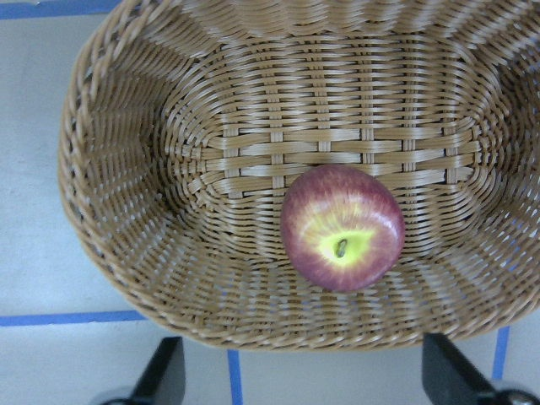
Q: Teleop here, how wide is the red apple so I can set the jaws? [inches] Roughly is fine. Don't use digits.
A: Three inches
